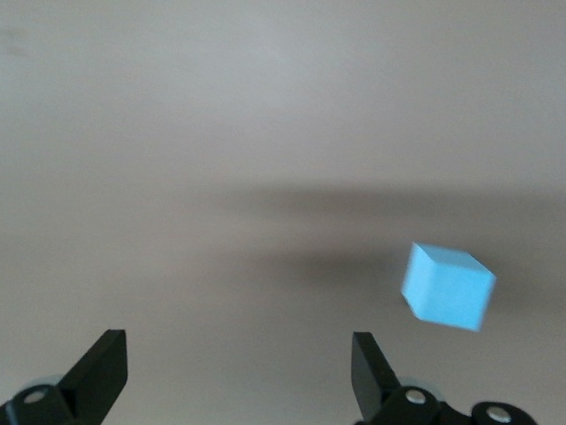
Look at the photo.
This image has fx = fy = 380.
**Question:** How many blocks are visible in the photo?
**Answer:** One block.

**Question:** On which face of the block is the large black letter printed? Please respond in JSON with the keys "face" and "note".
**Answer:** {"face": null, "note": "No letter is visible on the block; its visible faces are plain."}

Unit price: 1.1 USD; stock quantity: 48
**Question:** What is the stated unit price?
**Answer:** 1.1 USD

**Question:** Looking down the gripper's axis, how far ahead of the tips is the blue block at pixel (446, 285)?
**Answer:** 8.3 inches.

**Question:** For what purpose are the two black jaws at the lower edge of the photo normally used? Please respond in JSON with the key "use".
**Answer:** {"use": "gripping and holding objects"}

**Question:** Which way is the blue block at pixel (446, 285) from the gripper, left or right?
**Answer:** Right.

